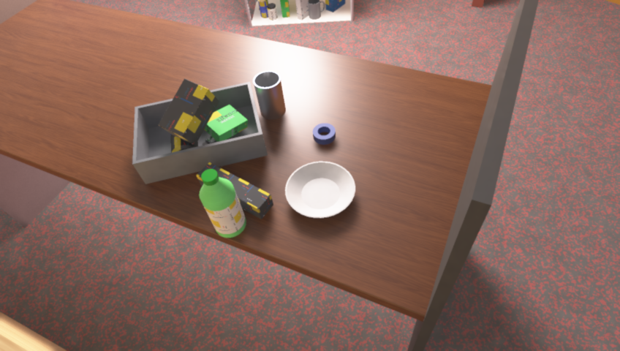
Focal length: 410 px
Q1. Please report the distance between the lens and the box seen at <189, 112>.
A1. About 91.8 centimeters.

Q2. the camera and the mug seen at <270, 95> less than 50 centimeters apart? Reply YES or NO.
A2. NO.

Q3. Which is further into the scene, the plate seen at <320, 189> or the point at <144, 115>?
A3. The point at <144, 115>.

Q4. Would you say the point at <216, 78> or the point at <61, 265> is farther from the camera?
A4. The point at <61, 265>.

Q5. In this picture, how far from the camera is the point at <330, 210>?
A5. About 88.2 centimeters.

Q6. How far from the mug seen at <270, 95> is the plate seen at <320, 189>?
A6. About 28.0 centimeters.

